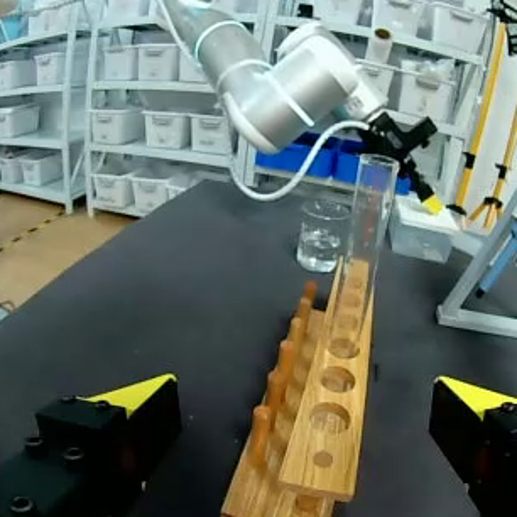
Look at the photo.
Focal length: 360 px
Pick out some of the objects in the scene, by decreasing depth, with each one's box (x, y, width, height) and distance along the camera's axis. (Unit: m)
1. white plastic storage bin: [19, 150, 44, 36]; 2.227 m
2. white metal shelf: [91, 142, 140, 27]; 1.958 m
3. white plastic storage bin: [191, 113, 44, 42]; 1.931 m
4. white plastic storage bin: [144, 110, 47, 39]; 1.930 m
5. white plastic storage bin: [91, 108, 54, 37]; 1.919 m
6. white plastic storage bin: [103, 46, 36, 35]; 1.785 m
7. white plastic storage bin: [137, 44, 42, 37]; 1.734 m
8. white plastic storage bin: [397, 71, 57, 51]; 1.611 m
9. white plastic storage bin: [358, 59, 37, 37]; 1.549 m
10. white plastic storage bin: [433, 3, 52, 49]; 1.437 m
11. white plastic storage bin: [389, 194, 69, 70]; 0.568 m
12. clear glass test tube: [328, 154, 71, 204]; 0.171 m

